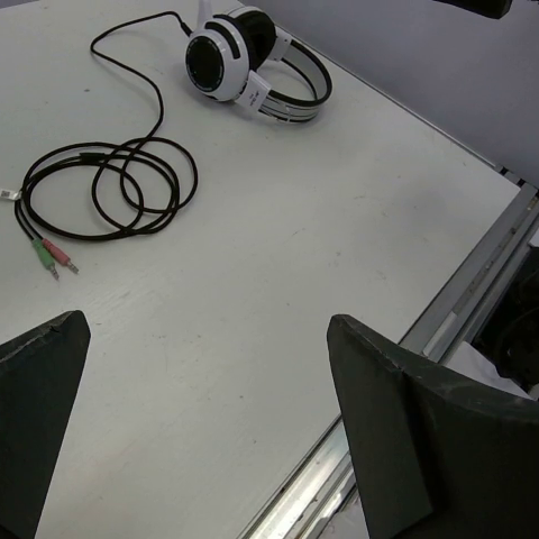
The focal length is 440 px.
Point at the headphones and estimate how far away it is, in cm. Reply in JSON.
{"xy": [231, 44], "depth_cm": 52.9}
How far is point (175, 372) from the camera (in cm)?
37.5
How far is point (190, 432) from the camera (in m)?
0.35
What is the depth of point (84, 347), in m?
0.15
